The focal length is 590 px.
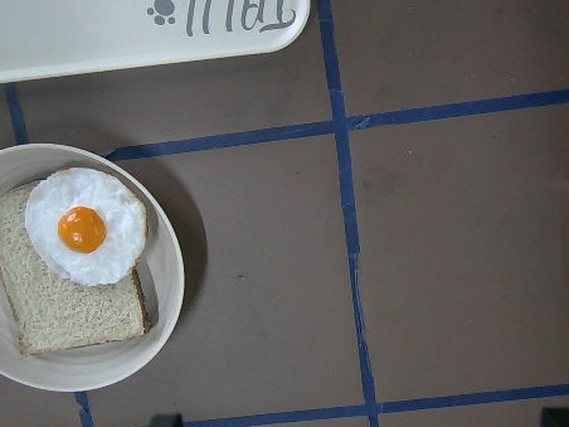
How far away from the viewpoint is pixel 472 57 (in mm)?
422

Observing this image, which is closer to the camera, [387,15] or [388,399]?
[387,15]

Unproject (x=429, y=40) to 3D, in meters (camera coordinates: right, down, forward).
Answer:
(0.106, -0.126, 0.422)

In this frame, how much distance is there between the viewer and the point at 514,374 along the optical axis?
1.550ft

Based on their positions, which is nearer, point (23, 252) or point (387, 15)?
point (387, 15)

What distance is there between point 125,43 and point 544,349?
0.405m

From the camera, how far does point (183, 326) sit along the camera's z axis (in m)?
0.488

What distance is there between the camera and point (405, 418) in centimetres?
48.9

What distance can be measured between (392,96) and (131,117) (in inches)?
7.79

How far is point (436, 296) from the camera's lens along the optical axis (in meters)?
0.464

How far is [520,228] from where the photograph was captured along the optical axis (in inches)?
17.55

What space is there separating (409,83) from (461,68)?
39mm

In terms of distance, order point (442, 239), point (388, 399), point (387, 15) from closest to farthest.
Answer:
point (387, 15) → point (442, 239) → point (388, 399)

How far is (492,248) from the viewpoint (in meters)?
0.451

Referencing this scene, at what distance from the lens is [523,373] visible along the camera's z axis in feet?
1.547

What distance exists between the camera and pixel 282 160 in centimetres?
45.0

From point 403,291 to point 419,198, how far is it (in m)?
0.077

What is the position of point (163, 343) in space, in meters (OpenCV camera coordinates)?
(-0.094, 0.101, 0.460)

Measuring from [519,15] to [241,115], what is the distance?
215mm

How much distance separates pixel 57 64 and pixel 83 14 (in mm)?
42

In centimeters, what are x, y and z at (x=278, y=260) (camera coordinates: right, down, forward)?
(-0.4, 3.7, 46.8)

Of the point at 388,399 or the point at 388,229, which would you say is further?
the point at 388,399

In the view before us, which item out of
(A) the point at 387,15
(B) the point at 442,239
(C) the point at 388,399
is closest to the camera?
(A) the point at 387,15
